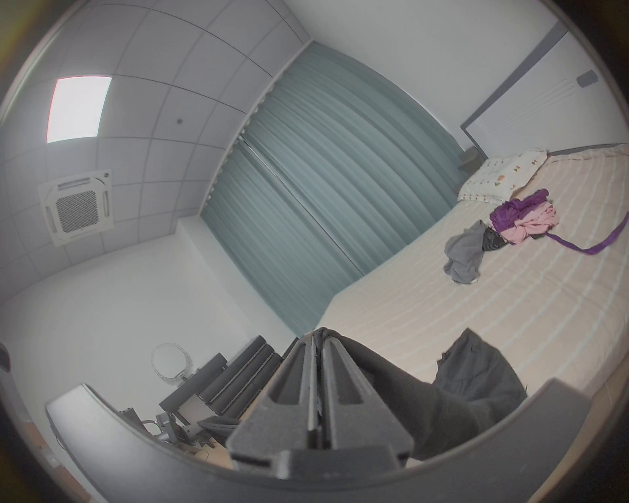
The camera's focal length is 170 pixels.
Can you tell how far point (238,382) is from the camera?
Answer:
1.7 m.
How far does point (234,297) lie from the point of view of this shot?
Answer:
2.4 m.
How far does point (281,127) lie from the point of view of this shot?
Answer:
1.8 m.
